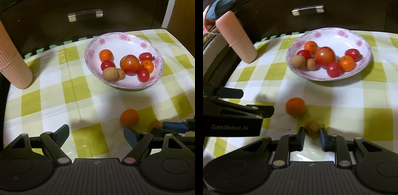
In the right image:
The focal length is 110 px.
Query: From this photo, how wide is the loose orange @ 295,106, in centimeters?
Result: approximately 3.6 centimeters
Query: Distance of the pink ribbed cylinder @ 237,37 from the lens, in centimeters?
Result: approximately 21.6 centimeters
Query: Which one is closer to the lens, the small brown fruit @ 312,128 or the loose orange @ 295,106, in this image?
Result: the small brown fruit
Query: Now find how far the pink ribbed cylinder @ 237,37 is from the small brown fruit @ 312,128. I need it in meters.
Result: approximately 0.307 meters
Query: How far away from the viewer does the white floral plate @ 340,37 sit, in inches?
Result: approximately 9.8 inches
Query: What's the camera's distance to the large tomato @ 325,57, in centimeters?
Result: approximately 19.4 centimeters
